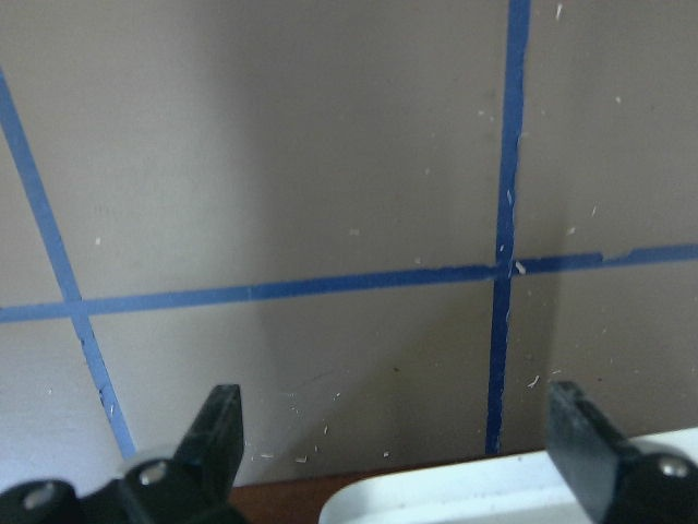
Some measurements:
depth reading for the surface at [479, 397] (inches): 12.6
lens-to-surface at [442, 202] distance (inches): 10.4
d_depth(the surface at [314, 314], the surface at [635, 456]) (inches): 7.3
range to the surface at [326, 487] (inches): 13.6
